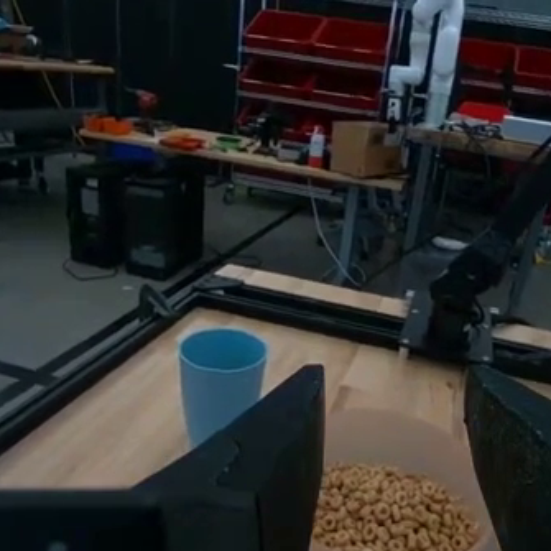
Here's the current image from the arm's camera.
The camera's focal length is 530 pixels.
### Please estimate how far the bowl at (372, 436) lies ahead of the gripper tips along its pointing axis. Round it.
around 0.31 metres

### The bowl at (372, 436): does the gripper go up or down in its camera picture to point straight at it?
down

